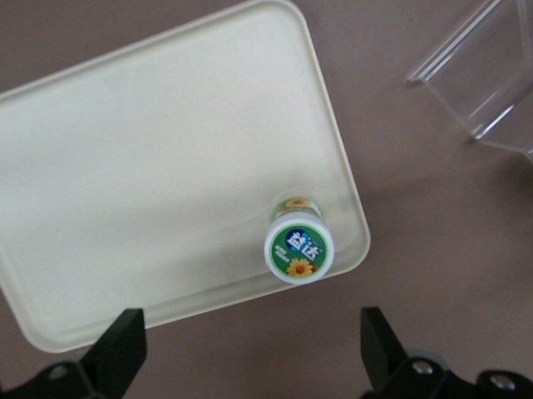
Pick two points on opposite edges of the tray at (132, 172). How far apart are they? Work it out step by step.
Real size ≈ 27.3 cm
Edge pixels: (116, 51), (195, 314)
Size in pixels = √((195 − 116)² + (314 − 51)²) = 275 px
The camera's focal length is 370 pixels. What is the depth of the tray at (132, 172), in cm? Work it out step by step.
Distance from the camera = focal length × real size ÷ size in pixels = 370 × 27.3 ÷ 275 = 36.7 cm
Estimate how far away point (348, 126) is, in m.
0.35
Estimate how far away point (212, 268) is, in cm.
37.8
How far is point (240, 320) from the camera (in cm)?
38.8
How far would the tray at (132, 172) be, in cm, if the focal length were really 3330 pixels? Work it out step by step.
Distance from the camera = focal length × real size ÷ size in pixels = 3330 × 27.3 ÷ 275 = 330.6 cm
